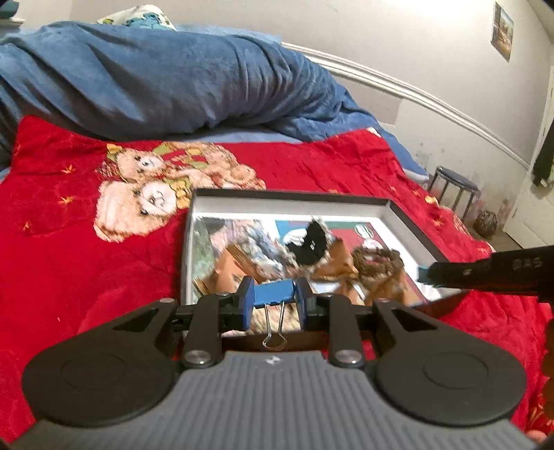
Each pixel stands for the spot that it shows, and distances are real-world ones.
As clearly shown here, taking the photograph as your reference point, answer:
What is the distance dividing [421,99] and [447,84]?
256 mm

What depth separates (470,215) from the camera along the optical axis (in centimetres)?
174.2

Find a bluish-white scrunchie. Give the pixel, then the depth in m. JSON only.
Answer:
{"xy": [263, 248], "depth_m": 0.257}

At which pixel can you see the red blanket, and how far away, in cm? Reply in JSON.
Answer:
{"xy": [312, 163], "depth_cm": 58.6}

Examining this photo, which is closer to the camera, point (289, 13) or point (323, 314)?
point (323, 314)

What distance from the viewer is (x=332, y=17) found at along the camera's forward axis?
0.93 metres

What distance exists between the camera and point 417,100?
119.5cm

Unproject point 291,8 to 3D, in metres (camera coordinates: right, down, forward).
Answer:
(0.078, -0.979, 0.887)

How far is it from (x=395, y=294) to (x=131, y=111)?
59.6 centimetres

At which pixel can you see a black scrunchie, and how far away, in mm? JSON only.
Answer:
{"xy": [310, 242], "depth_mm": 276}

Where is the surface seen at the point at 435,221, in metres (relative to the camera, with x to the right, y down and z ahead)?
(0.341, 0.000, 0.470)

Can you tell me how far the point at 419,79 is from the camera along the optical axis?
1.14m

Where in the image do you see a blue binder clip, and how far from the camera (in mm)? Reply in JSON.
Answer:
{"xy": [274, 293], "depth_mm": 136}

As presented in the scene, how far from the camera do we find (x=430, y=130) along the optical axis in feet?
4.31

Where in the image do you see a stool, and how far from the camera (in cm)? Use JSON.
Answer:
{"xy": [457, 178], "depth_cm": 122.0}

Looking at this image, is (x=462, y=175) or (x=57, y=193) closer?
(x=57, y=193)

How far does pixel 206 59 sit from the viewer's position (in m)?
0.50

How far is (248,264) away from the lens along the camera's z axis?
9.20 inches

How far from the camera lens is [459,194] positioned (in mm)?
1169

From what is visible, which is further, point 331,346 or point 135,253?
point 135,253

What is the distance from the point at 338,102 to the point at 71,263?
895 millimetres

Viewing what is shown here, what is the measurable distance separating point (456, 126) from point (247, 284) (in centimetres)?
182.8

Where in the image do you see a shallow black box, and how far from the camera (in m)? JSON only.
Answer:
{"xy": [409, 224], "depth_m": 0.365}
